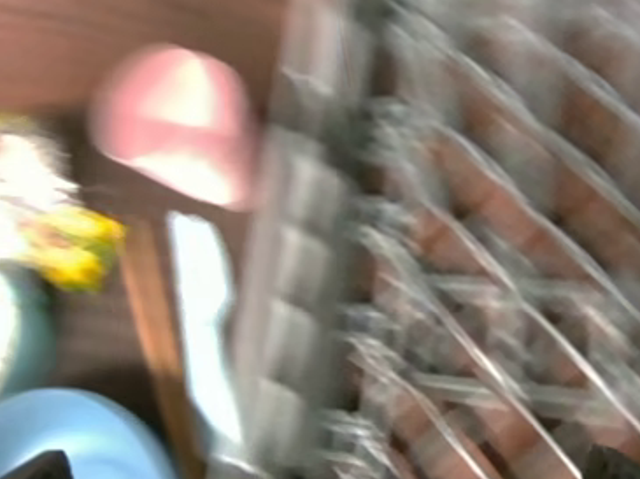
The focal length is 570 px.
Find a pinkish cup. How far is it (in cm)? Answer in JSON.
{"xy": [170, 116], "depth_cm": 33.9}
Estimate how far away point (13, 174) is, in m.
0.442
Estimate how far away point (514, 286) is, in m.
0.309
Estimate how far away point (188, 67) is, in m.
0.333
